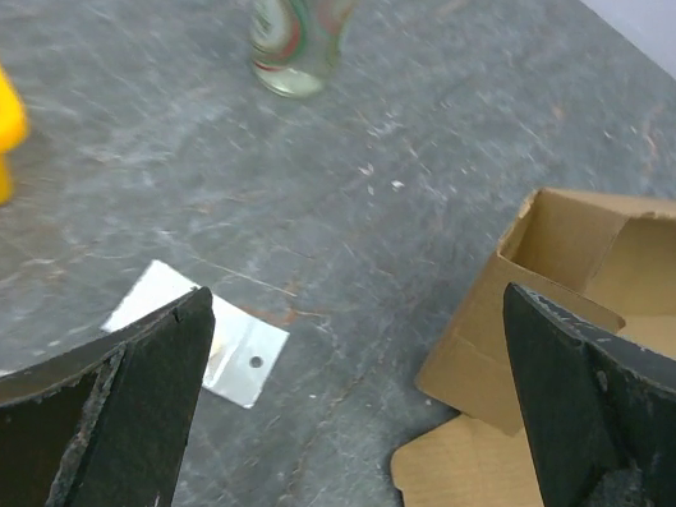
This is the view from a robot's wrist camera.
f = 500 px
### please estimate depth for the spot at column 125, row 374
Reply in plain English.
Along the camera's viewing axis, the spot at column 125, row 374 is 98 millimetres out.

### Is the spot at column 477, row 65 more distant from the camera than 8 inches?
yes

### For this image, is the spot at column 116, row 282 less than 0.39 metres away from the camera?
yes

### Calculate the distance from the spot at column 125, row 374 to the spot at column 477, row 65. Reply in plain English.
Measured in 3D, the distance from the spot at column 125, row 374 to the spot at column 477, row 65 is 473 millimetres.

